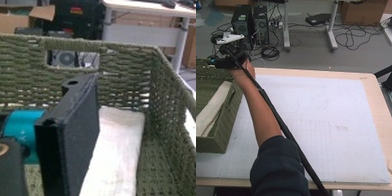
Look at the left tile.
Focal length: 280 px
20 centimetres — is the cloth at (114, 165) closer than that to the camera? No
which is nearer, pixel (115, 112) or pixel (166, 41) pixel (115, 112)
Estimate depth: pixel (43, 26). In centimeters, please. 278
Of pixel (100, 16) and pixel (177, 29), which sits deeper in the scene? pixel (100, 16)
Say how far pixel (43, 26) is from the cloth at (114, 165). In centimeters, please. 261
